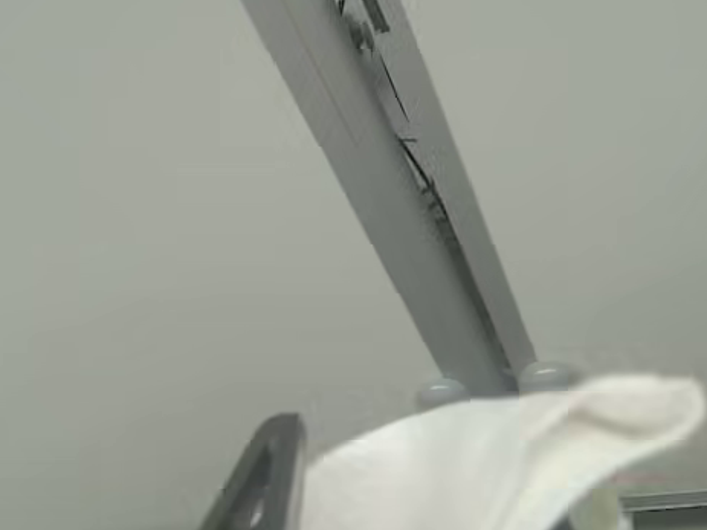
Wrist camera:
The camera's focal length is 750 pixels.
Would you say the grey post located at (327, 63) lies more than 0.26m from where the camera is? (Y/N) Y.
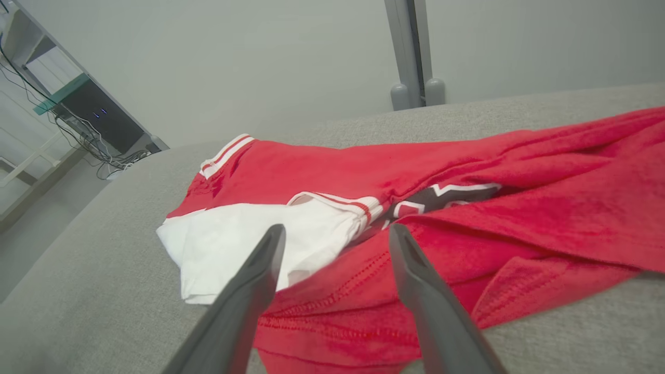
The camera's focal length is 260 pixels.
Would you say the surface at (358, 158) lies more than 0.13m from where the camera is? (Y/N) Y.
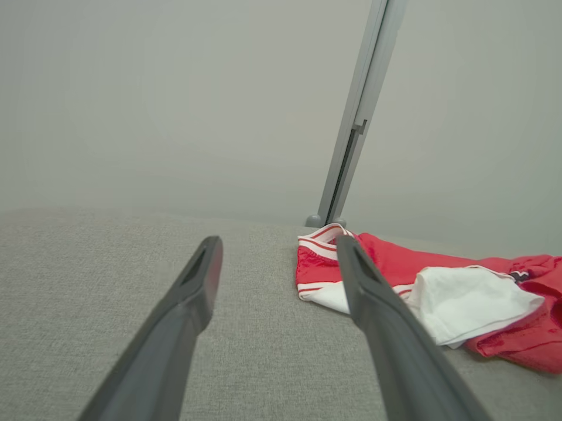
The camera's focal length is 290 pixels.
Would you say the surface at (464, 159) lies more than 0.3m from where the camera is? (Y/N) Y.
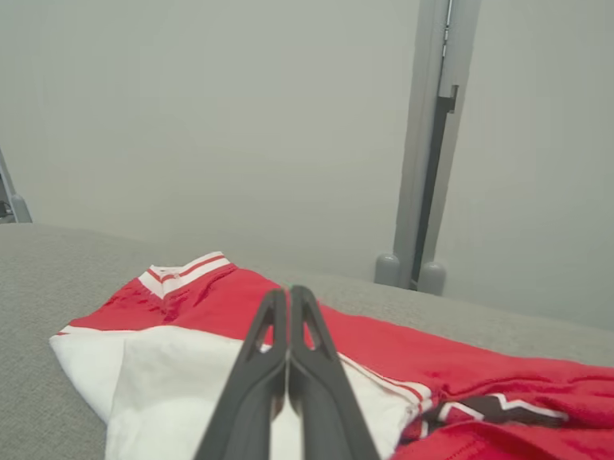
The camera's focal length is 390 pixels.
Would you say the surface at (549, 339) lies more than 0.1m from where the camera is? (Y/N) Y.
